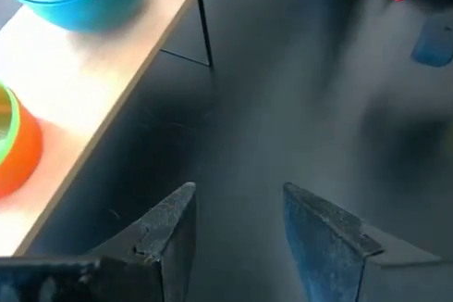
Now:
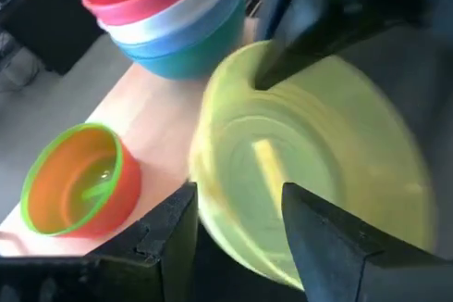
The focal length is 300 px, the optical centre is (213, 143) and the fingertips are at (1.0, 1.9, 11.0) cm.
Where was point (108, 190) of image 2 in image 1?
[2, 151]
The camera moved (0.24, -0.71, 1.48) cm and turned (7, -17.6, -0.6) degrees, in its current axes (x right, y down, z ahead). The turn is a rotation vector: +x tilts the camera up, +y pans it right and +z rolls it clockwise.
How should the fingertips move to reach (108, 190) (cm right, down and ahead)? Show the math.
Match in image 1: (2, 151)
Lens distortion: small, but the parallax is too slight for a reliable depth
Depth by eye: about 25.9 cm
Right of the camera = (x - centre x) * depth / focal length = (108 - 213) * 25.9 / 300 = -9.1 cm
Down from the camera = (y - centre y) * depth / focal length = (190 - 143) * 25.9 / 300 = 4.1 cm
Offset = (right, down, depth) - fingertips = (-9.1, 4.1, 25.9) - (1.0, 1.9, 11.0) = (-10.1, 2.2, 14.9) cm
Between the fingers? no
